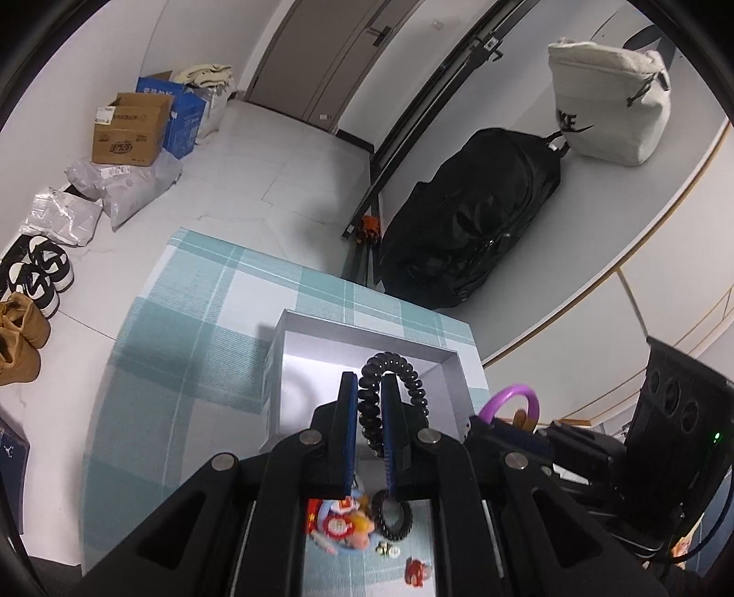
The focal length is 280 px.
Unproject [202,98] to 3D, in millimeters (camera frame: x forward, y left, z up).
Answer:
(812, 719, 940)

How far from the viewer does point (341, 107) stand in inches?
73.03

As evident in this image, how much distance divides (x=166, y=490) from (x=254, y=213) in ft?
3.408

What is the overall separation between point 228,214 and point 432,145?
878 millimetres

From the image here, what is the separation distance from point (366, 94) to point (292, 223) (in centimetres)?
158.8

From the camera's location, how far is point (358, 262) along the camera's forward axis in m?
1.073

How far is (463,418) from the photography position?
0.813 feet

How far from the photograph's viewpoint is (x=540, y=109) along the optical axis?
485mm

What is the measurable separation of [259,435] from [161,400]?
3.26 inches

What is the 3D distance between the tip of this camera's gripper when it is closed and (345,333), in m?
0.108

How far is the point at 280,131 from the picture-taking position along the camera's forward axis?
159.8 centimetres

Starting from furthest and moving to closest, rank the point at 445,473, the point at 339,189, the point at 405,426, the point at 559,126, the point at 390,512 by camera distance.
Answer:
the point at 339,189 → the point at 559,126 → the point at 390,512 → the point at 405,426 → the point at 445,473

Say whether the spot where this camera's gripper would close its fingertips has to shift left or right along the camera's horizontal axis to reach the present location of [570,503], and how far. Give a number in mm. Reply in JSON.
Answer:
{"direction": "right", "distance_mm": 49}

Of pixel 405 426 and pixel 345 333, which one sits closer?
pixel 405 426

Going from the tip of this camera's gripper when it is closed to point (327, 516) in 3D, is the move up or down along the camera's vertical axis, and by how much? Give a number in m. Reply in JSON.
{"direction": "down", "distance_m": 0.115}

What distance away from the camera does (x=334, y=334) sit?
0.235 m

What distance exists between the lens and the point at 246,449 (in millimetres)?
183

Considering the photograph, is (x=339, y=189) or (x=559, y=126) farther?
(x=339, y=189)

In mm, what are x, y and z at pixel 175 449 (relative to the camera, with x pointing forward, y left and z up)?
(151, 137, -98)

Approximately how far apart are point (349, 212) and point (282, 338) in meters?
1.257

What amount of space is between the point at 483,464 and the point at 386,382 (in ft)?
0.171

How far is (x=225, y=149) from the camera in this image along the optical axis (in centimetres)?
115.1

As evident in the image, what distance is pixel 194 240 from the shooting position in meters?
0.264

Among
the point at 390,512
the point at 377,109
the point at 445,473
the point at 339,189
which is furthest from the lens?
the point at 377,109

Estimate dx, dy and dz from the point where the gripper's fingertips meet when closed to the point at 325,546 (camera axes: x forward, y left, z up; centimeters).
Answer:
(2.1, 2.9, -13.4)

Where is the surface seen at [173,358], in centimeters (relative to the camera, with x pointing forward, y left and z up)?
(18.9, 15.7, -3.7)

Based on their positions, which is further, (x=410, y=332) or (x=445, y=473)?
(x=410, y=332)
